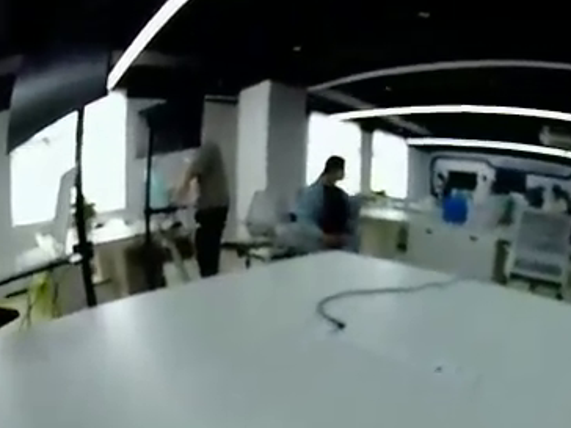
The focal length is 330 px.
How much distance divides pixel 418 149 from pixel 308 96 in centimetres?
202.9

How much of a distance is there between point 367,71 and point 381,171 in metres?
2.039

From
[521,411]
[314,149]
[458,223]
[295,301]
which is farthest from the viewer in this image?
[314,149]

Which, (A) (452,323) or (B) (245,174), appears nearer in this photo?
(A) (452,323)

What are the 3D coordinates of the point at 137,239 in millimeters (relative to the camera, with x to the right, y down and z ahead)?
(-1005, 118, 2098)

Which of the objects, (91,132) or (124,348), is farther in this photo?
(91,132)

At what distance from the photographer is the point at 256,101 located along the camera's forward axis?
3914 mm

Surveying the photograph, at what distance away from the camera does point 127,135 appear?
142.42 inches

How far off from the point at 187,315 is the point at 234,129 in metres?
4.109

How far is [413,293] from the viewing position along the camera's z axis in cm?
74.4

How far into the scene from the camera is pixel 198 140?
5.973 ft

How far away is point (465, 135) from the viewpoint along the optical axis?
458.3 centimetres

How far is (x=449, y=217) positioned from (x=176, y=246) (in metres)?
2.446

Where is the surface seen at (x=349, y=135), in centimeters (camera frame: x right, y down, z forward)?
(96.8, -129.0, 519.2)

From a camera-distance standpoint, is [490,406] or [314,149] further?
[314,149]

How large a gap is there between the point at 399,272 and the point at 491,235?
5.408 ft

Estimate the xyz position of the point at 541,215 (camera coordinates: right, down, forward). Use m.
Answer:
(1.718, -0.100, 1.787)

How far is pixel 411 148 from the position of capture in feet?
16.878

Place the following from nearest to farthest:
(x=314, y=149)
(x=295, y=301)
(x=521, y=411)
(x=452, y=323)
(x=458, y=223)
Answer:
1. (x=521, y=411)
2. (x=452, y=323)
3. (x=295, y=301)
4. (x=458, y=223)
5. (x=314, y=149)

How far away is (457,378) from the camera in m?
0.369

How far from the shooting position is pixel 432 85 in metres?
3.768

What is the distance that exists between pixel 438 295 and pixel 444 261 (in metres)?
1.878

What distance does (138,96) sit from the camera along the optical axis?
369.3 centimetres
